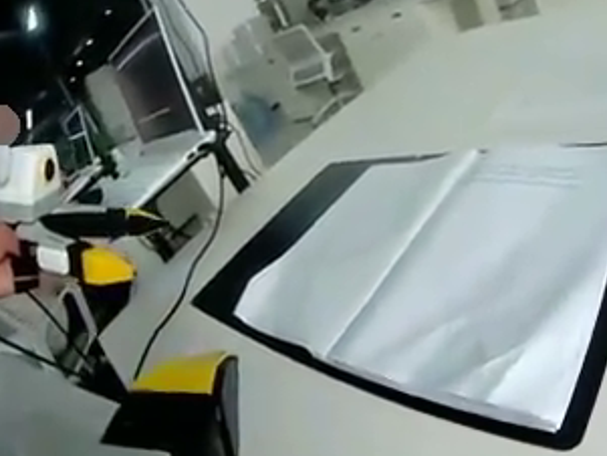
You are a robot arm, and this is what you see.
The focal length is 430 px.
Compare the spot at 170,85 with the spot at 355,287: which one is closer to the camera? the spot at 355,287
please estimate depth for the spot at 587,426 around 17.9cm
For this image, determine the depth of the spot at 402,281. around 35.8cm
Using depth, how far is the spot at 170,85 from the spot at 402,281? around 55.9cm
